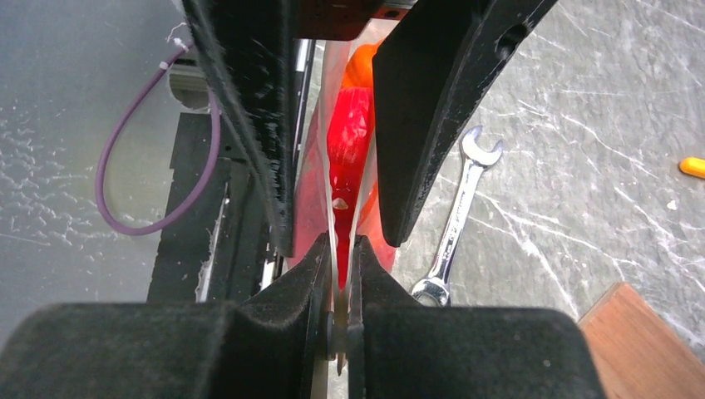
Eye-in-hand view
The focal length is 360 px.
Between the point at (402, 96) and the point at (687, 78), the nearer to the camera turns out to be the point at (402, 96).
The camera sees the point at (659, 328) at a depth of 36.5 cm.
The front-to-back separation from the point at (638, 377) back to the point at (582, 173) is 6.5 cm.
The depth at the point at (518, 186) is 40.6 cm.
Seen from the camera, the point at (28, 56) lies at a depth of 40.2 cm.
Going straight from the point at (659, 328) to the point at (638, 377) covers 5.6 cm.
